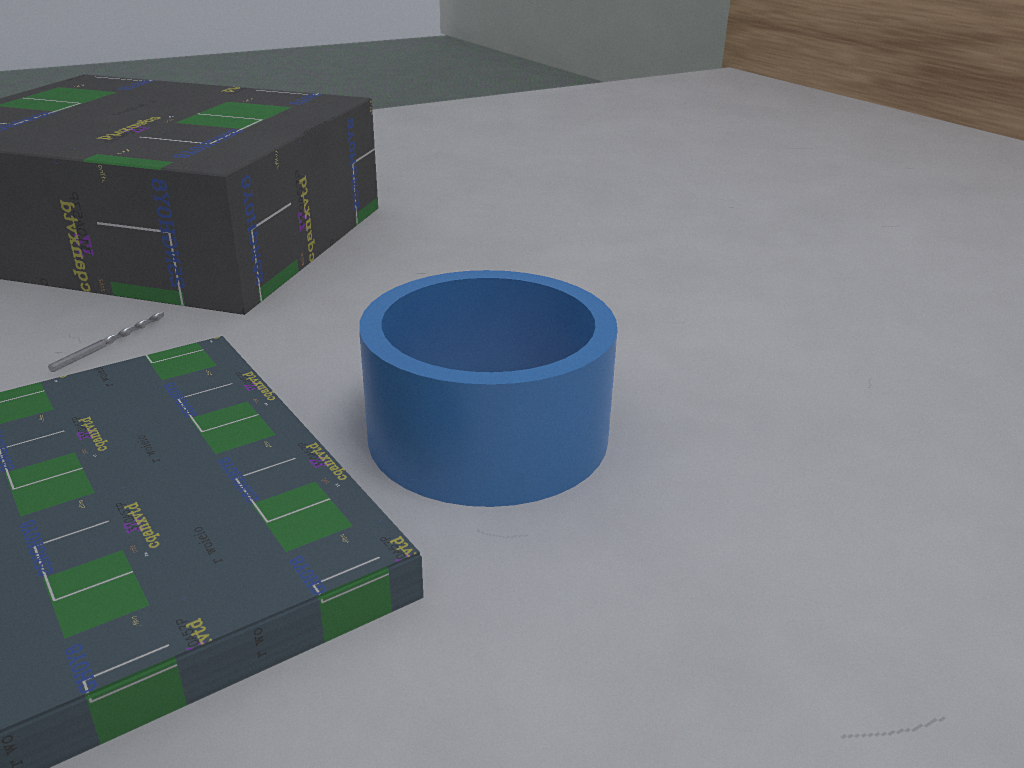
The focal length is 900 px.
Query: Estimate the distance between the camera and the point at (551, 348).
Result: 359 mm
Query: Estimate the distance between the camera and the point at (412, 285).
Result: 346 mm
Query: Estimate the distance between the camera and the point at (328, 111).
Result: 500 mm
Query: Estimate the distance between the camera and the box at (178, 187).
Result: 406 mm
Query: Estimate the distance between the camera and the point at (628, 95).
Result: 859 mm
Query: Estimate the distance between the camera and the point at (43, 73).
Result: 4074 mm
